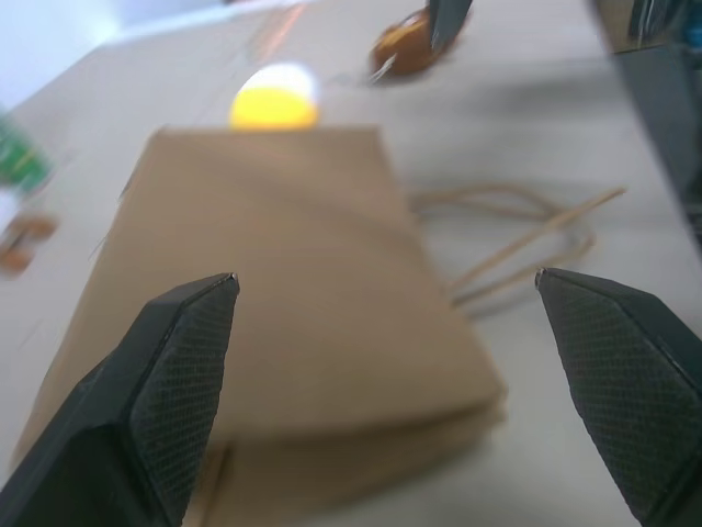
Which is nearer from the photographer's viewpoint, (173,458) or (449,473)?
(173,458)

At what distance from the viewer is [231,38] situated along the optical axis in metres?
0.612

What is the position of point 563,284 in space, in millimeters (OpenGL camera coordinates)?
(45, -5, -92)

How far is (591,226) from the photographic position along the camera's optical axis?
224 millimetres

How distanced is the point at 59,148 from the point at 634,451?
1.887 feet

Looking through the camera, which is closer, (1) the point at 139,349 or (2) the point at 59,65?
(1) the point at 139,349

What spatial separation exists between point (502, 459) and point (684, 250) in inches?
5.47

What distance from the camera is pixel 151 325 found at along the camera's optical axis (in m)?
0.070

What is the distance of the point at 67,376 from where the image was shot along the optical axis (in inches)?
5.27

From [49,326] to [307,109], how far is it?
0.783 feet

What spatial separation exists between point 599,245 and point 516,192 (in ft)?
0.192

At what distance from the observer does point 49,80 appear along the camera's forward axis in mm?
682

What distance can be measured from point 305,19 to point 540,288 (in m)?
0.615

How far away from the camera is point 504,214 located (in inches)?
9.59

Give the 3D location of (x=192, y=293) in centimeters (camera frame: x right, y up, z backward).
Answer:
(-3.0, -0.6, -8.2)

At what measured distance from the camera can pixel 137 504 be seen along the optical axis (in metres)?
0.060

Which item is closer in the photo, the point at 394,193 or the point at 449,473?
the point at 449,473

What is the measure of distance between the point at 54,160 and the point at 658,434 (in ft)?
1.817

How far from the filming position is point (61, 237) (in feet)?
1.156

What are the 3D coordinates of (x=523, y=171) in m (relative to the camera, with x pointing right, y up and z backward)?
(0.106, 0.057, -0.267)

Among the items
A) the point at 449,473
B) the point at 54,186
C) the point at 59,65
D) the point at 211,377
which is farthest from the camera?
the point at 59,65

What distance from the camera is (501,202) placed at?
25.1cm

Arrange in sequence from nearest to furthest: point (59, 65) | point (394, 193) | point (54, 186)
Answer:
point (394, 193)
point (54, 186)
point (59, 65)
